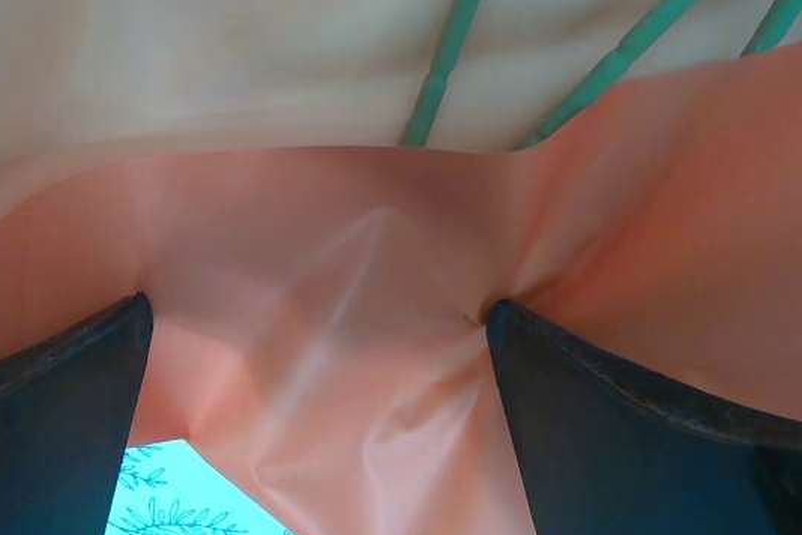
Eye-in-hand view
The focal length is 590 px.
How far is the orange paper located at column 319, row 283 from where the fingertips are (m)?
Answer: 0.008 m.
